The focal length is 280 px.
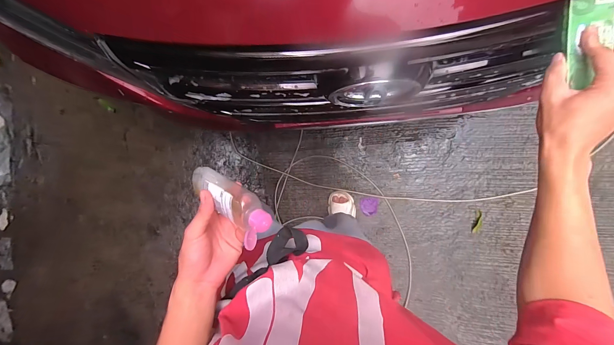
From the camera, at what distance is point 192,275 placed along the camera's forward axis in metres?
0.34

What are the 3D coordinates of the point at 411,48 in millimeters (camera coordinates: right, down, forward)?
(162, -194, 432)

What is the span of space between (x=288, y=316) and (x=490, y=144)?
44.89 inches

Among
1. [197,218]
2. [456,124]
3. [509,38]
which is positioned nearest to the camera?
[197,218]

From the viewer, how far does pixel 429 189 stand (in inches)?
47.07

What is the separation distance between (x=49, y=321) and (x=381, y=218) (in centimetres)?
151.9

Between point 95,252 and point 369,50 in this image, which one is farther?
point 95,252

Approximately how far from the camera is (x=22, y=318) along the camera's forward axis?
120.5cm

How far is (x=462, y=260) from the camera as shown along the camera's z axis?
3.902 ft

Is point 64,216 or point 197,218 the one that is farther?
point 64,216

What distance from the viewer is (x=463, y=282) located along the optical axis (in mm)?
1188

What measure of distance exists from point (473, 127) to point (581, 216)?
0.94 meters

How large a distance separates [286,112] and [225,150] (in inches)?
29.51

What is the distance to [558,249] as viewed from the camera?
30.8cm

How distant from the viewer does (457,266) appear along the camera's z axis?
3.915ft

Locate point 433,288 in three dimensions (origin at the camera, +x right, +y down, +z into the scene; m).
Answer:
(0.556, 0.509, 1.214)

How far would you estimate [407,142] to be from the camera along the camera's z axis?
1.19 metres

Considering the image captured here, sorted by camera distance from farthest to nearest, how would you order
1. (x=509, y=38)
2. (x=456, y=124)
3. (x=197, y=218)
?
(x=456, y=124) > (x=509, y=38) > (x=197, y=218)

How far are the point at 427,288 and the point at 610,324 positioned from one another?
105.4cm

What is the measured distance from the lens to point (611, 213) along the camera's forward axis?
1075 millimetres

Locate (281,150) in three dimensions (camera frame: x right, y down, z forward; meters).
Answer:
(-0.115, -0.101, 1.274)

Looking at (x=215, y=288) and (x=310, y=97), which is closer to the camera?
(x=215, y=288)

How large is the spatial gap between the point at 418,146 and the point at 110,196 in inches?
54.51
